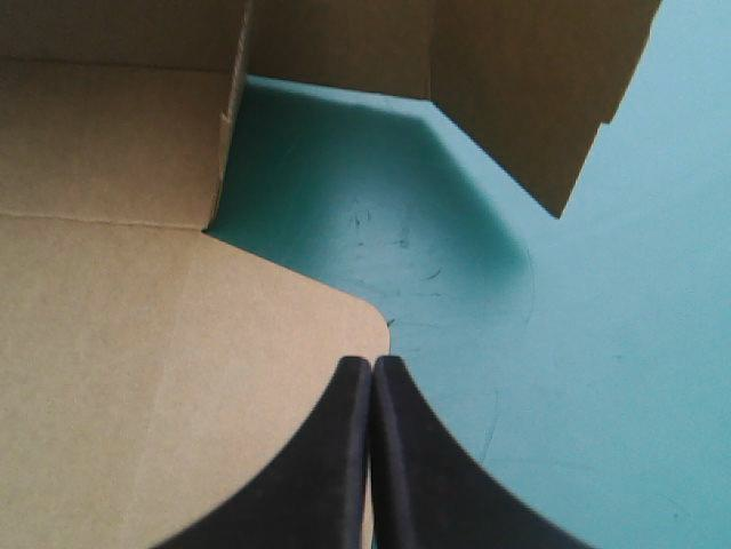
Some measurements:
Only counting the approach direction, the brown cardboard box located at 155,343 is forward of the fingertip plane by 4 inches.
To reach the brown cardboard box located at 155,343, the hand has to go left.
